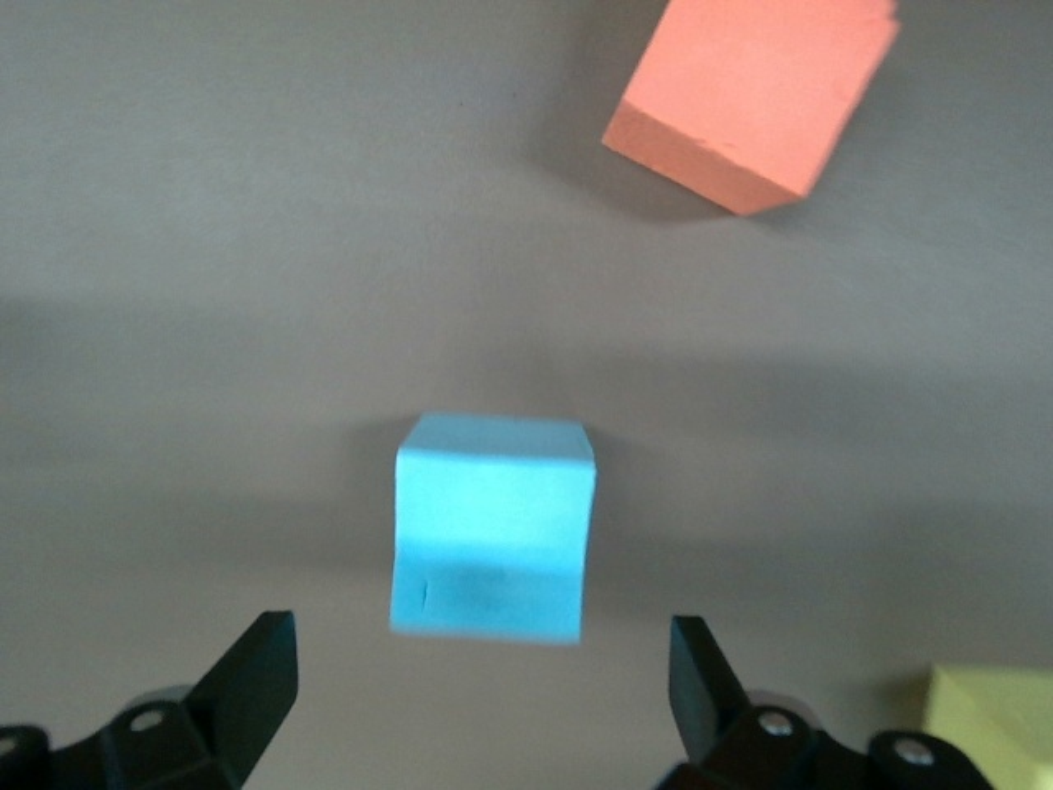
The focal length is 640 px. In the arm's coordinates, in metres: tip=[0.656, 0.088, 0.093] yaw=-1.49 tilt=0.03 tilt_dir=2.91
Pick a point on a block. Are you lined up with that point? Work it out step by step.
Block: at (491, 527)
Spot straight below the gripper: (496, 567)
Offset right in the image: about -0.001 m
Offset up in the image: about 0.013 m
Image right, in the arm's axes = (cos(yaw), sin(yaw)) = (cos(-1.49), sin(-1.49)) = (0.081, -0.997)
Image up, in the arm's axes = (-sin(yaw), cos(yaw)) = (0.997, 0.081)
Move = offset right * image right + offset up * image up = -0.001 * (0.081, -0.997) + 0.013 * (0.997, 0.081) = (0.013, 0.002) m
New position = tip + move = (0.656, 0.088) + (0.013, 0.002) = (0.669, 0.090) m
Distance to move = sqrt(0.013^2 + 0.002^2) = 0.013 m
Lined up (within 0.02 m)? 0.013 < 0.02, so yes
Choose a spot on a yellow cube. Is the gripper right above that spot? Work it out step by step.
Yellow cube: at (988, 724)
Spot straight below the gripper: (496, 567)
Offset right in the image: about 0.189 m
Offset up in the image: about -0.083 m
Image right, in the arm's axes = (cos(yaw), sin(yaw)) = (cos(-1.49), sin(-1.49)) = (0.081, -0.997)
Image up, in the arm's axes = (-sin(yaw), cos(yaw)) = (0.997, 0.081)
Move = offset right * image right + offset up * image up = 0.189 * (0.081, -0.997) + (-0.083) * (0.997, 0.081) = (-0.067, -0.195) m
New position = tip + move = (0.656, 0.088) + (-0.067, -0.195) = (0.589, -0.107) m
Distance to move = sqrt((-0.067)^2 + (-0.195)^2) = 0.206 m
Lined up (within 0.02 m)? 0.206 >= 0.02, so no
